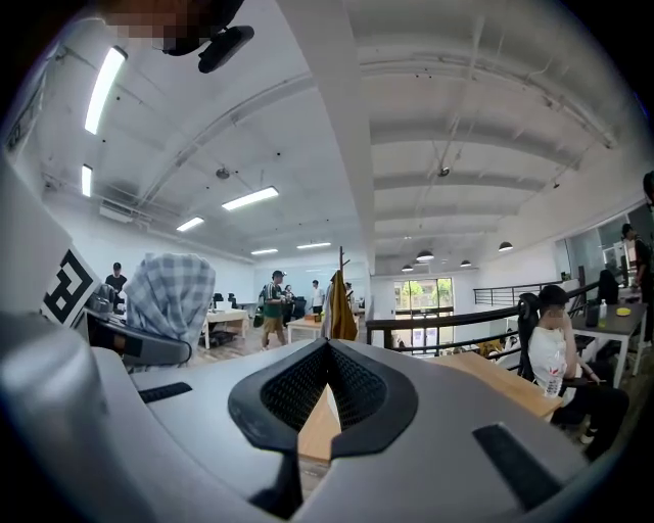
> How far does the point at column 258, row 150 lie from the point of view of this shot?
2.28 meters
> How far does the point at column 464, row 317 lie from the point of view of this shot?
0.96 meters
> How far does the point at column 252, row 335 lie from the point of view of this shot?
3.95 meters
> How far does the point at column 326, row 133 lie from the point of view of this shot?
2.08 meters
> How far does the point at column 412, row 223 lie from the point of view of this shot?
5.02 meters
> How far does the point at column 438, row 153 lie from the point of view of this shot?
2.28 meters
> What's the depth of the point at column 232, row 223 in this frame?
4.87 meters
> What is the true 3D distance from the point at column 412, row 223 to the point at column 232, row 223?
6.40 meters
